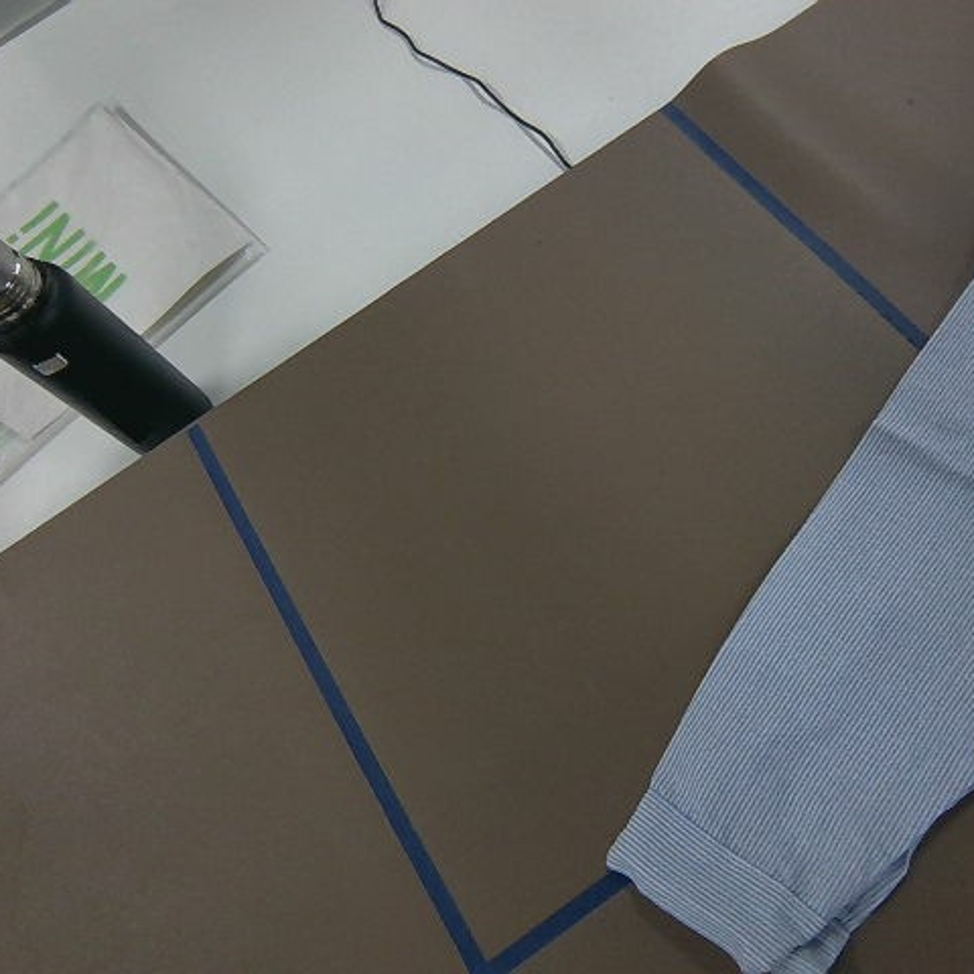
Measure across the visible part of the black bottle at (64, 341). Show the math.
Physical size ~ 6.6 cm
Edges: (36, 380), (96, 299)
Size in pixels = sqrt((96 - 36)**2 + (380 - 299)**2) = 101 px
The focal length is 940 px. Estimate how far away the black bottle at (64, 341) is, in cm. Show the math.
Depth = focal length * physical size / size in pixels = 940 * 6.6 / 101 = 61.4 cm
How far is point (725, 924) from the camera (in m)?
0.456
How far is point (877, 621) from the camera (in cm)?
49.7
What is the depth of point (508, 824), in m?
0.498
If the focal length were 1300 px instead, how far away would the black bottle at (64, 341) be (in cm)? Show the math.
Depth = focal length * physical size / size in pixels = 1300 * 6.6 / 101 = 85.0 cm
